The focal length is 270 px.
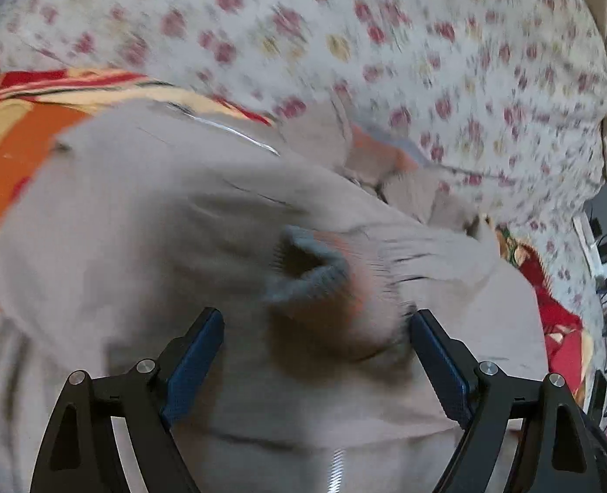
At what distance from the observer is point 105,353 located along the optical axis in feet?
0.277

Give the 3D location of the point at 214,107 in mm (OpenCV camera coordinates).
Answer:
(-88, -135, 228)

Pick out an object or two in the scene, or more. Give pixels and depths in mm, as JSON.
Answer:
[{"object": "beige zip jacket", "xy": [189, 242], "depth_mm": 132}, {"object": "white floral quilt", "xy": [430, 46], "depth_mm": 218}, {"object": "silver zipper", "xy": [333, 474], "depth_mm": 109}]

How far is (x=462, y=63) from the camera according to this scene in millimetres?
230

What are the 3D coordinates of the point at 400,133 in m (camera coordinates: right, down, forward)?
(0.106, -0.124, 0.264)

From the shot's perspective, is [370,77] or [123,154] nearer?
[123,154]

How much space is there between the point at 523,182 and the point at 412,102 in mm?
256

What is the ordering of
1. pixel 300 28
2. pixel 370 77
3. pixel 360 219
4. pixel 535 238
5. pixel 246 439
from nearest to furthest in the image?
pixel 246 439 < pixel 360 219 < pixel 300 28 < pixel 370 77 < pixel 535 238

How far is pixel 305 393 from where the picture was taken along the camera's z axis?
118 millimetres

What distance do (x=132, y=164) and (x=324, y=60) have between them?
19.7 cm

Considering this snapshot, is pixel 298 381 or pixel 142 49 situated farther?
pixel 142 49

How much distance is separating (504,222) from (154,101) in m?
0.513

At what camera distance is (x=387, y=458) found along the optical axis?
11.9cm

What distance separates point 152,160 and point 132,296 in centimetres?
7.6

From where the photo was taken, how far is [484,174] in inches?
12.00

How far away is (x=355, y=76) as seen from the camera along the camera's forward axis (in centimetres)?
22.6

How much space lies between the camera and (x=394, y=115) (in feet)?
0.830

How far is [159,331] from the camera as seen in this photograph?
0.104 metres
